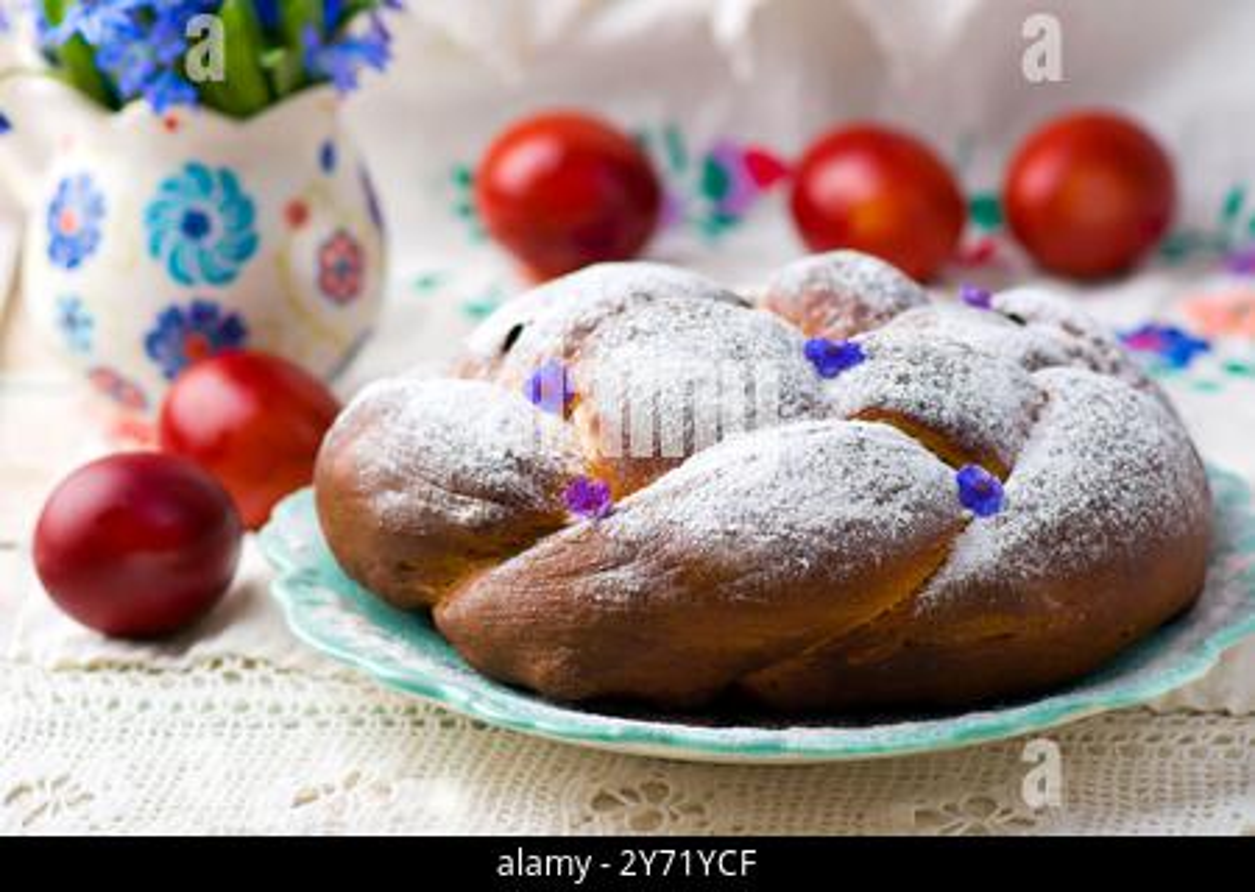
wondering how long the braided bread loaf located at 776,489 is
Answer:
21.7cm.
distance from camera to the braided bread loaf located at 776,489?
Answer:
77.0cm.
Planning a pinch grasp on the red egg located at 138,544: how wide is it?
Answer:
5.0cm.
